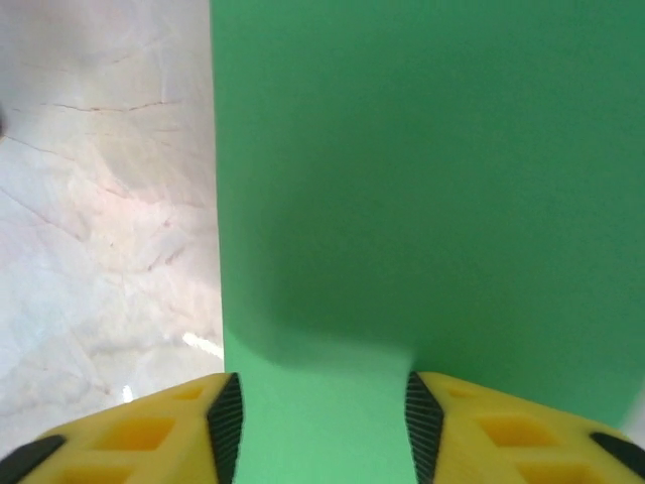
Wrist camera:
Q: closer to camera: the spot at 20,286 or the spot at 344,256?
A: the spot at 344,256
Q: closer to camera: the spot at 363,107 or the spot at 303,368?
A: the spot at 363,107
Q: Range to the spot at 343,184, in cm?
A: 9.1 centimetres
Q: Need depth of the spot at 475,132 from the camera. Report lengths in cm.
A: 7.7 centimetres
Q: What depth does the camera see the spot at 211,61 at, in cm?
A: 9.2 centimetres
